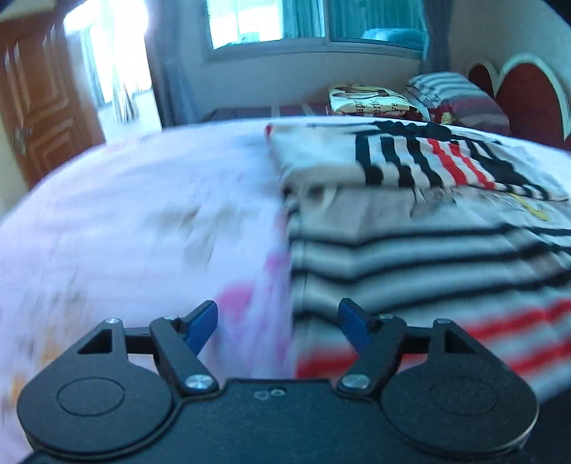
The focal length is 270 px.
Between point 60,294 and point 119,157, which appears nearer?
point 60,294

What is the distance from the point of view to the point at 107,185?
1.043 feet

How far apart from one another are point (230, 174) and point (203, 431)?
278 millimetres

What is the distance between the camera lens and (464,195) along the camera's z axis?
23.5 cm

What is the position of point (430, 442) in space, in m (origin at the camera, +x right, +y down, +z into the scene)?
(0.032, 0.042, 0.037)

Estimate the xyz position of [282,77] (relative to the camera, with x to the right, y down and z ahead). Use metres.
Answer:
(0.033, -1.096, 1.521)

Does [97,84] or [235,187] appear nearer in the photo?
[235,187]

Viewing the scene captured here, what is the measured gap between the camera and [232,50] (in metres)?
1.428

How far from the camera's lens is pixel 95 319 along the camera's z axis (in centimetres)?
15.3

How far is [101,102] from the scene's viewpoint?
269.2 centimetres

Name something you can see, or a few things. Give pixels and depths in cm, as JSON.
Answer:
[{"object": "folded sleeves", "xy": [421, 164], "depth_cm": 26.4}, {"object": "pink sheet", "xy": [143, 214], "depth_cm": 24.9}]

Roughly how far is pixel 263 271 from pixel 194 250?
2.46 inches

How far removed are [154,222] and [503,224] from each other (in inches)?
13.63

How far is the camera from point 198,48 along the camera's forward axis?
1386 millimetres

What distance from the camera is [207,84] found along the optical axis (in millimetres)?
1537

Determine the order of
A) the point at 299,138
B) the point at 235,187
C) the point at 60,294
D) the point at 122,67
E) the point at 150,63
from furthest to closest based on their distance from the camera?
the point at 122,67 > the point at 150,63 > the point at 299,138 > the point at 235,187 > the point at 60,294

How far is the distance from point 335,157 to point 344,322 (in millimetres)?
214

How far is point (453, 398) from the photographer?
47 millimetres
